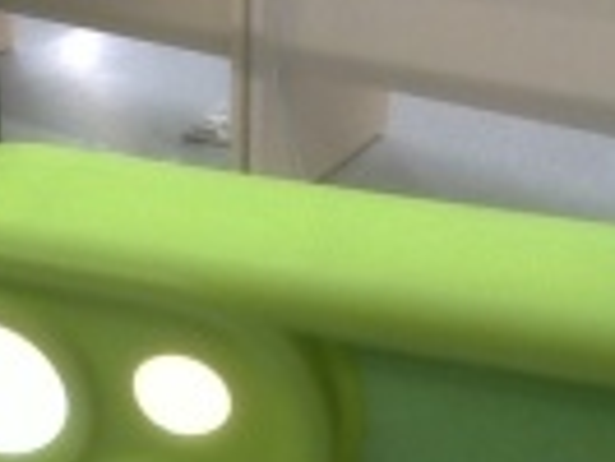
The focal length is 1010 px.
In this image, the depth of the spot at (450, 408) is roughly 2.9 in.
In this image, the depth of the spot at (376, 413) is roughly 2.9 in.
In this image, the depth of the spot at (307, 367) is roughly 2.8 in.
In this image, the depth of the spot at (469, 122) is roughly 97.1 in.
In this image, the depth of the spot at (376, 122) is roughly 92.4 in.
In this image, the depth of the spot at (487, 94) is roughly 66.4 in.
